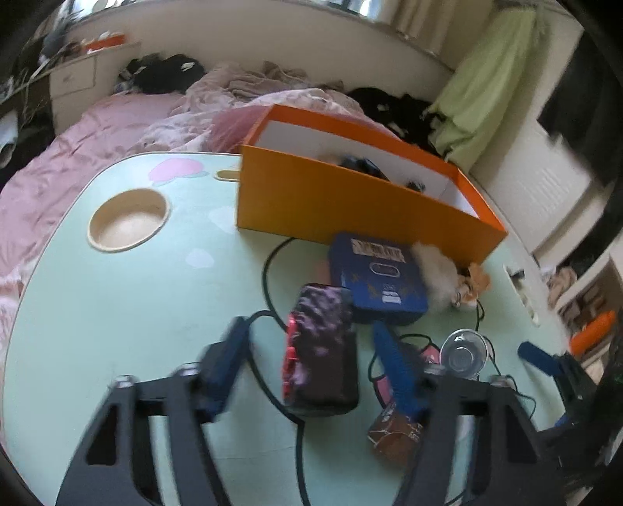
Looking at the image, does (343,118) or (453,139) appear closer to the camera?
(343,118)

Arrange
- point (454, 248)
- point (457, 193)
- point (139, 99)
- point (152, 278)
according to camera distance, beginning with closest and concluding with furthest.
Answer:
point (152, 278) < point (454, 248) < point (457, 193) < point (139, 99)

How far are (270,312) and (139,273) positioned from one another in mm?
89

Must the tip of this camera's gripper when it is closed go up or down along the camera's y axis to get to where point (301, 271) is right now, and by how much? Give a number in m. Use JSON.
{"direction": "up", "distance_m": 0.028}

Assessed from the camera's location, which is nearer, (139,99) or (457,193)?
(457,193)

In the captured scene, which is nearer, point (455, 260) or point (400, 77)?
point (455, 260)

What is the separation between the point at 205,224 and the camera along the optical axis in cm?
16.7

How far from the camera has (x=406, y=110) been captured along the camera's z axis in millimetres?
1026

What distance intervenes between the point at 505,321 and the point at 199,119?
76.7 centimetres

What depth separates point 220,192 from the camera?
0.647ft

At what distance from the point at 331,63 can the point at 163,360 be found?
1.40 m

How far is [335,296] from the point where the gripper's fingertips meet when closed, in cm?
3.1

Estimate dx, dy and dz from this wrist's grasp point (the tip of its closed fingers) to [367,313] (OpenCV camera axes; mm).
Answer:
(33, -4, 4)

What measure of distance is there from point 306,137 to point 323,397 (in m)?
0.23

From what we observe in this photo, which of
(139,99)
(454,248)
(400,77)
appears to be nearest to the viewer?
(454,248)

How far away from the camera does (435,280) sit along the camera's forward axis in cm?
15.6

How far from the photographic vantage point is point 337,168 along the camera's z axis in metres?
0.13

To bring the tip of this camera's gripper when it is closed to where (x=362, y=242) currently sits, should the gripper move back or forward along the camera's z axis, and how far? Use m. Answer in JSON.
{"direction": "forward", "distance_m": 0.037}

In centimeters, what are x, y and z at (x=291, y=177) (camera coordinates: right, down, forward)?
(-1.1, -5.0, 13.6)

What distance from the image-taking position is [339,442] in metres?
0.10

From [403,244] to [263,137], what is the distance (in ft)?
0.54

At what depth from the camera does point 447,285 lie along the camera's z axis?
155mm

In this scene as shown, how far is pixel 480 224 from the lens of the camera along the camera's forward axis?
0.16 metres

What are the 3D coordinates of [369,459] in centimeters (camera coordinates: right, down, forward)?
(3.1, 10.4, 9.0)

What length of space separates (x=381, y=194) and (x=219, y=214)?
0.12 m

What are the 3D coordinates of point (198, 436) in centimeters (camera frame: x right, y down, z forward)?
(-2.9, 4.5, 4.4)

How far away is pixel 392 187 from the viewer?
0.469 ft
